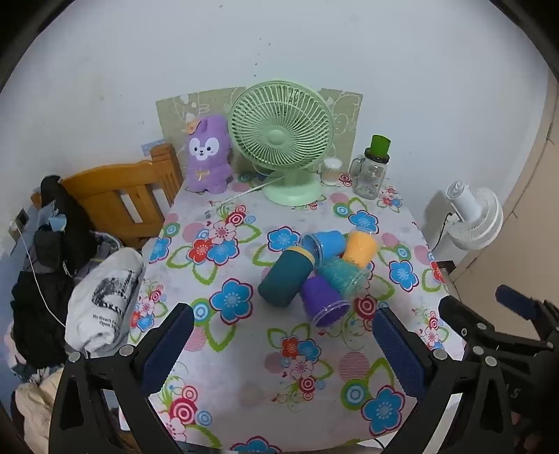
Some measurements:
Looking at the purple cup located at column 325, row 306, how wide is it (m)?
0.063 metres
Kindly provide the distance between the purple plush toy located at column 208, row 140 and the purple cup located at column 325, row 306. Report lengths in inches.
19.6 inches
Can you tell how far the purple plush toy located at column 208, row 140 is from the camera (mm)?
513 millimetres
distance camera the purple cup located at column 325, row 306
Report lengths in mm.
323 millimetres
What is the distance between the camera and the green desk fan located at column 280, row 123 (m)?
0.360 metres
